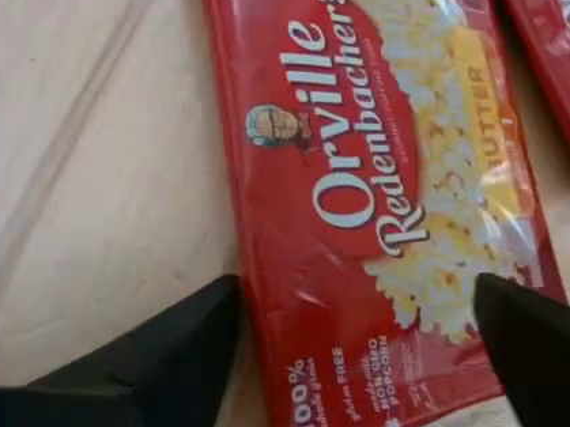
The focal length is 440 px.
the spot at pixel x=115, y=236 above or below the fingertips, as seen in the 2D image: Above.
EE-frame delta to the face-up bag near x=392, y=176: 0 in right / 1 in up / 0 in forward.
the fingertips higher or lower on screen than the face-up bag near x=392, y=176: Lower.
